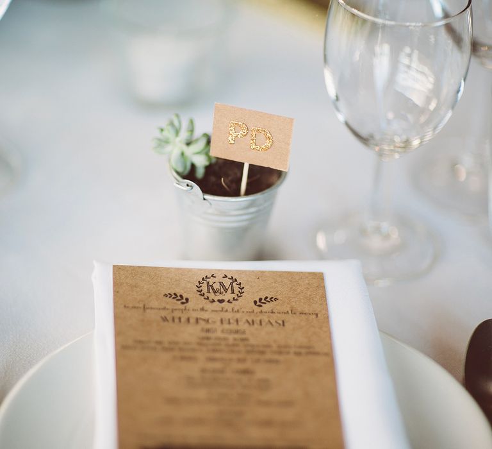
**Question:** open gripper how much for the wooden skewer stick, in millimeters?
**Answer:** 3 mm

**Question:** how long is the wine glass base at pixel (381, 247) actually, not in the image
A) 199 mm B) 324 mm C) 74 mm D) 122 mm
**Answer:** C)

**Question:** What distance is there between the wooden skewer stick at pixel (244, 179) and the small galvanized bucket at pixel (223, 221), in millimeters?
**Answer:** 26 mm

**Question:** What's the distance to the small galvanized bucket at pixel (223, 221) from the camera position?
A) 234 mm B) 110 mm C) 496 mm
**Answer:** C)

**Question:** Which sits in front relative to the camera, the wooden skewer stick or the wine glass base at pixel (381, 247)?
A) the wooden skewer stick B) the wine glass base
**Answer:** A)

